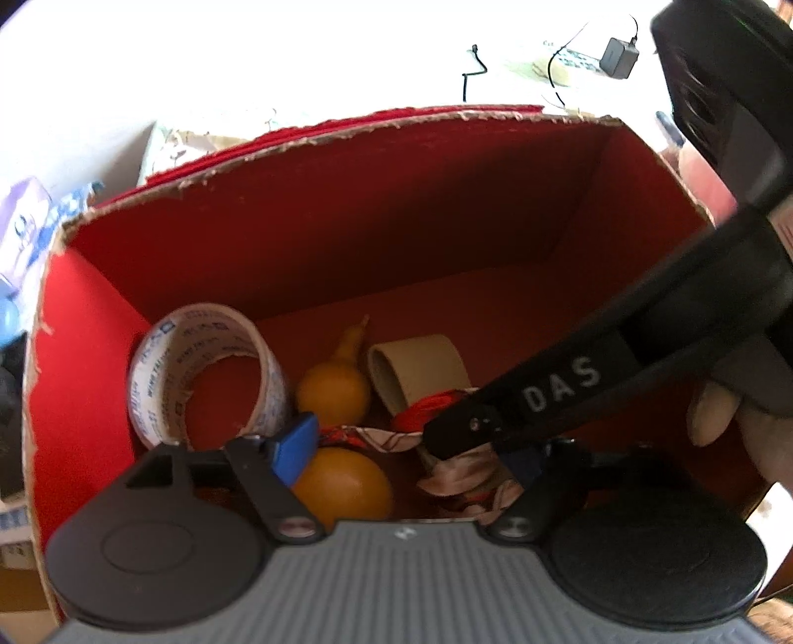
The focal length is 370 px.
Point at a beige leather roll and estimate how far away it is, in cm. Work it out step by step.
Location: (420, 367)
Opposite edges: (372, 384), (459, 353)
Apparent span = √((459 − 372)² + (384 − 353)²) = 92 px
Physical span ≈ 4.7 cm
Distance from the camera = focal length × physical span / apparent span = 370 × 4.7 / 92 = 18.9 cm
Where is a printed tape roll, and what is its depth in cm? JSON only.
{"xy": [208, 377], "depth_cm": 20.5}
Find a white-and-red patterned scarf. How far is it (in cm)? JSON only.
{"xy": [461, 471], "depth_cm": 15.3}
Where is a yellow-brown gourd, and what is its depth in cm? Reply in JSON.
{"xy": [341, 484], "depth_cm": 14.0}
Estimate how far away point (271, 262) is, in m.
0.180
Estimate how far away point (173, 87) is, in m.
0.337
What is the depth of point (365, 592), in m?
0.044
